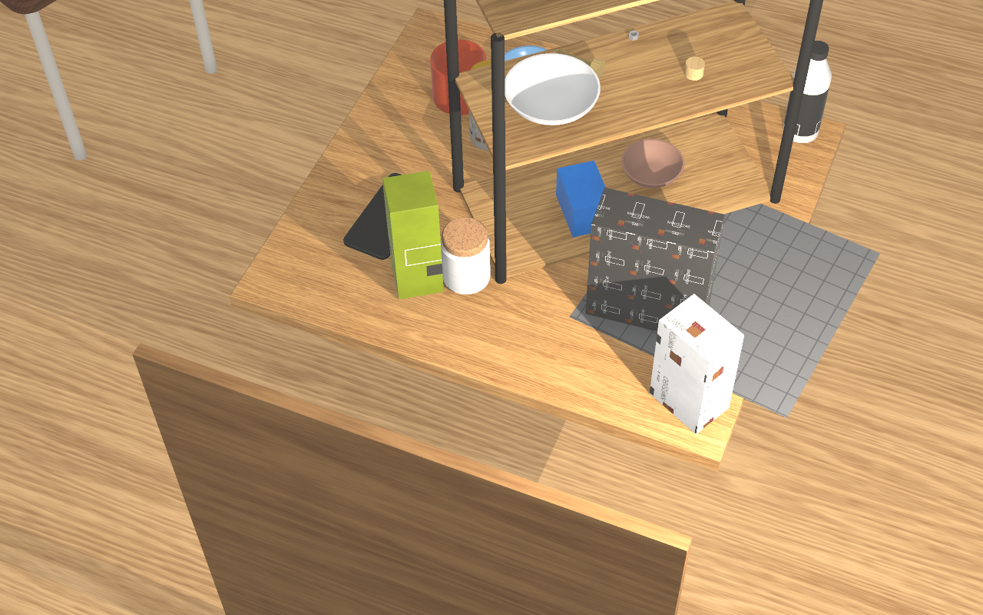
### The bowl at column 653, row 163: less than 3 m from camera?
Yes.

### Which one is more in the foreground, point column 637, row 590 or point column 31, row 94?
point column 637, row 590

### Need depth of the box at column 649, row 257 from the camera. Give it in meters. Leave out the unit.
1.98

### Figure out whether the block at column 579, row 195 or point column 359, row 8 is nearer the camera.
block at column 579, row 195

